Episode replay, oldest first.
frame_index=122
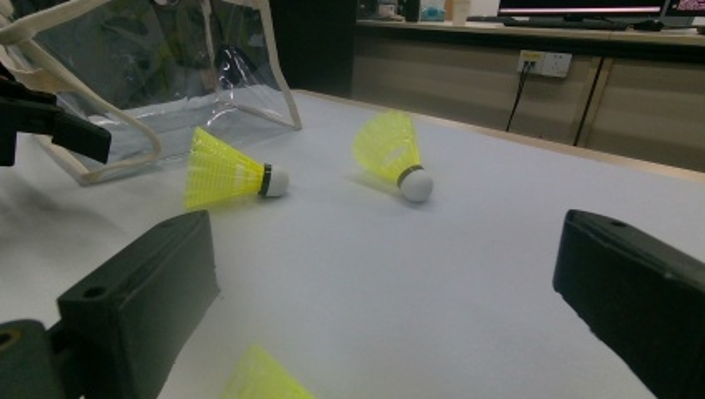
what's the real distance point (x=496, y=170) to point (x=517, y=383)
About 24.0 cm
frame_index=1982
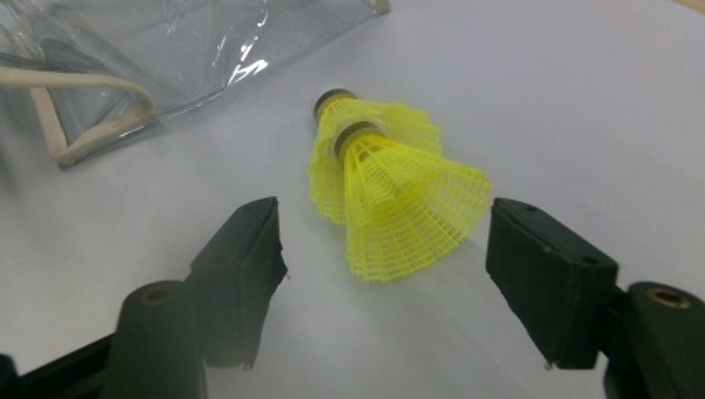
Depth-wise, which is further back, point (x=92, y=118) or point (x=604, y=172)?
Point (x=92, y=118)
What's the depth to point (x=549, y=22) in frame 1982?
About 24.2 cm
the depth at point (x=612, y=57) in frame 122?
About 121.8 cm
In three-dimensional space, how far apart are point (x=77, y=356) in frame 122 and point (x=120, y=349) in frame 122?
About 0.6 cm
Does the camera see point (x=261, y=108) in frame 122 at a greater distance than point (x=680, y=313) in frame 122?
Yes
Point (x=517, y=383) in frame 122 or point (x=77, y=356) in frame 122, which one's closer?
Point (x=77, y=356) in frame 122
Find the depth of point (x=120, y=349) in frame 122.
About 5.4 cm
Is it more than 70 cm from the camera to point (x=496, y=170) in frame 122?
No
